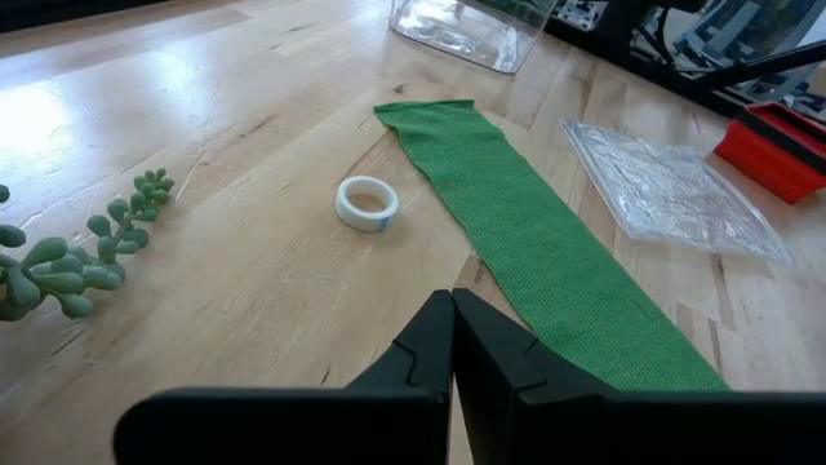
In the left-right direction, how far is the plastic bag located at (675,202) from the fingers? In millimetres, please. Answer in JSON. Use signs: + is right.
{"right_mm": 214}
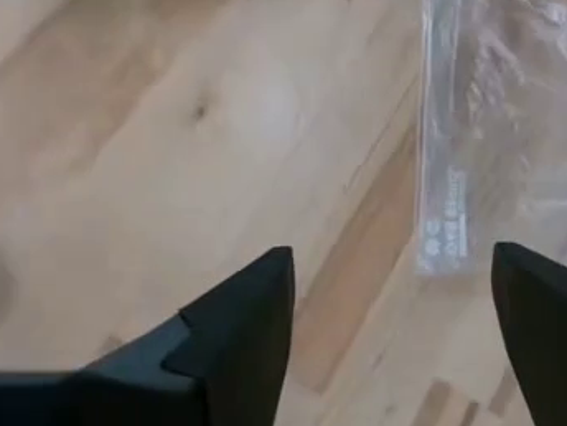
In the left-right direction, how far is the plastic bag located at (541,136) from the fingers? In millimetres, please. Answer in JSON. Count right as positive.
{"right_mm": 93}
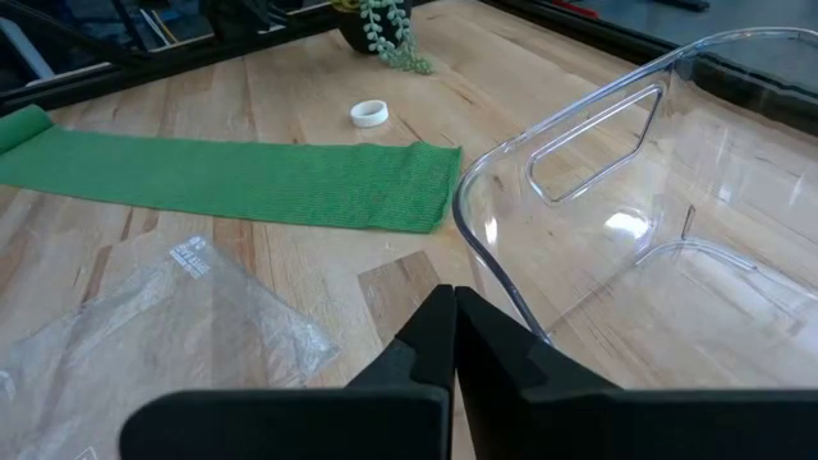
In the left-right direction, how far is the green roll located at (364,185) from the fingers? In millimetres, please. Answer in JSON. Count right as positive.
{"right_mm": -50}
